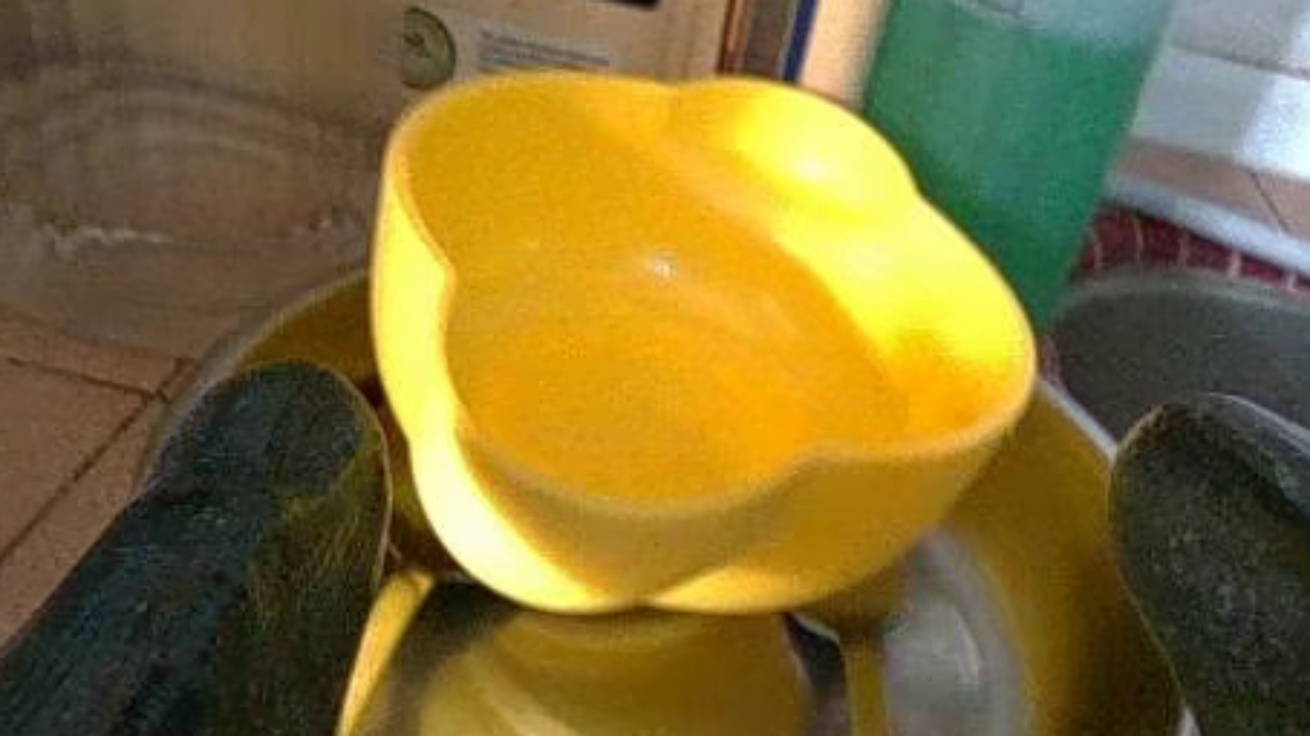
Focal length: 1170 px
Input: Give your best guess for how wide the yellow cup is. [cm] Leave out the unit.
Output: 9.9
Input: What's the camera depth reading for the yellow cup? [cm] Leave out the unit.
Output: 21.1
